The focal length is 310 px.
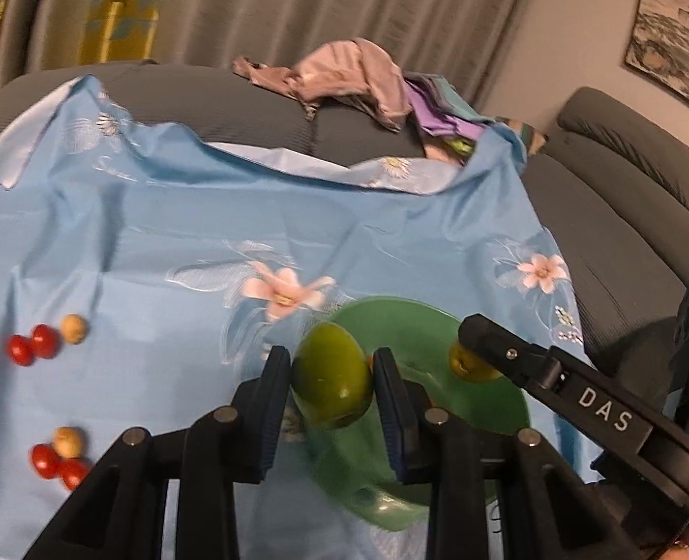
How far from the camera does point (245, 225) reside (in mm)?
435

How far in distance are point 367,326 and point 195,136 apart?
42.1 centimetres

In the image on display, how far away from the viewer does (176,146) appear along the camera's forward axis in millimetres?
431

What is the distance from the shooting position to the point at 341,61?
1.749ft

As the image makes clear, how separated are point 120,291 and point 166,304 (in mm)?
52

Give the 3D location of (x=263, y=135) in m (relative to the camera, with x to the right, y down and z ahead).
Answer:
(-0.150, -0.270, 0.522)

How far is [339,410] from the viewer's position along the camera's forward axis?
0.103 m

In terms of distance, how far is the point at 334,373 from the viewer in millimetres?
107

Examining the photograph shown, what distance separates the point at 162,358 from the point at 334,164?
483 millimetres

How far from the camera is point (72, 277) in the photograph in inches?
8.72

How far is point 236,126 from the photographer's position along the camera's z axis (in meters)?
0.493

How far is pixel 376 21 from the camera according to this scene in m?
0.816

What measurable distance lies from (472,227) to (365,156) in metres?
0.284

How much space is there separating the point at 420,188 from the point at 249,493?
1.943 feet

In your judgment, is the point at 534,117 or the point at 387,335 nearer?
the point at 387,335

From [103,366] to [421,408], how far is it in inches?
10.63

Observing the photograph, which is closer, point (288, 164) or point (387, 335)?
point (387, 335)

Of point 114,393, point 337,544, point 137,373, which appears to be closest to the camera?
point 337,544

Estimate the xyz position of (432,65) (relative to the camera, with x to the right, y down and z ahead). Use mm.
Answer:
(369, -878, 1027)

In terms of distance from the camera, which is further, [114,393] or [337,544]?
[114,393]

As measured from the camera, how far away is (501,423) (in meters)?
0.242

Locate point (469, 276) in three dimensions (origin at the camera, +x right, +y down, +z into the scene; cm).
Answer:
(23.6, -0.7, 55.8)

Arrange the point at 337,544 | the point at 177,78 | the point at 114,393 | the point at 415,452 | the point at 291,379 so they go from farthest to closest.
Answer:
the point at 177,78 → the point at 114,393 → the point at 337,544 → the point at 291,379 → the point at 415,452
